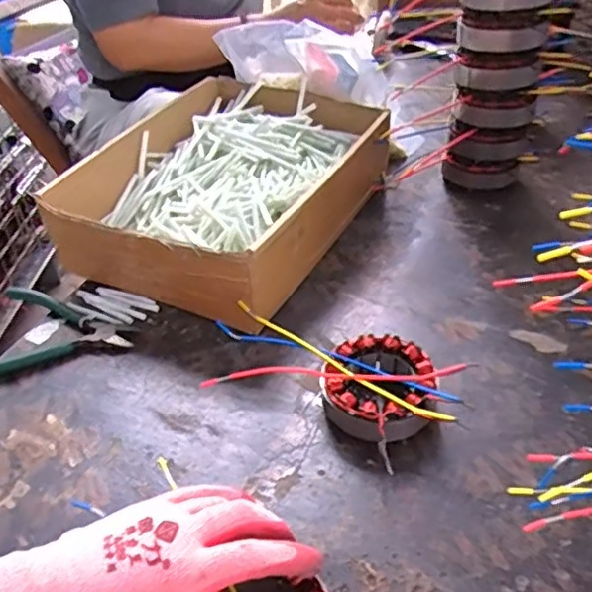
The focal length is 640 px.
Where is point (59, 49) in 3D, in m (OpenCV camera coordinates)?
(-0.426, -0.446, 1.162)

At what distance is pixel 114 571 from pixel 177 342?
26.7 cm

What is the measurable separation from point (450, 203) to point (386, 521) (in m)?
0.404

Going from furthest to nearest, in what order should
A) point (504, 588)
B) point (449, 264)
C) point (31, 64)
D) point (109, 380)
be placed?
1. point (31, 64)
2. point (449, 264)
3. point (109, 380)
4. point (504, 588)

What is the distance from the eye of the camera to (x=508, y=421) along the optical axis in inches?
19.30

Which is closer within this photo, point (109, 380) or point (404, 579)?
point (404, 579)

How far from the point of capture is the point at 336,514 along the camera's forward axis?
0.437 m

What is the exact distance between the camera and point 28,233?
1.406 meters

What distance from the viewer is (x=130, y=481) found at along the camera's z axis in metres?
0.467

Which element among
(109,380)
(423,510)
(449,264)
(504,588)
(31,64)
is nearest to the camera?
(504,588)

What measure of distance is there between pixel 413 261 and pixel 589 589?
34.0 centimetres

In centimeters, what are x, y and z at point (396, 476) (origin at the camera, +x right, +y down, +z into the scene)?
(7.1, 12.8, 45.6)

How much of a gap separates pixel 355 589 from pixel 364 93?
0.579 meters

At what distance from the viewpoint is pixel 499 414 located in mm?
496

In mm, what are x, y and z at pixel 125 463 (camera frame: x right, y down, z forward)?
(-127, 124, 476)

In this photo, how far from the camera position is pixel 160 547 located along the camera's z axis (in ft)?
1.092

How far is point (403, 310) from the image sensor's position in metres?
0.590

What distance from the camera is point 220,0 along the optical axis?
100.7cm

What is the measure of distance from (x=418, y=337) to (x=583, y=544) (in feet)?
0.684

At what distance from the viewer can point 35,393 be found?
0.537 meters

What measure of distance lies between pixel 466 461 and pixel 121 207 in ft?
1.423

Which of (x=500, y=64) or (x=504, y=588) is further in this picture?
(x=500, y=64)

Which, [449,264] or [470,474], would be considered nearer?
[470,474]
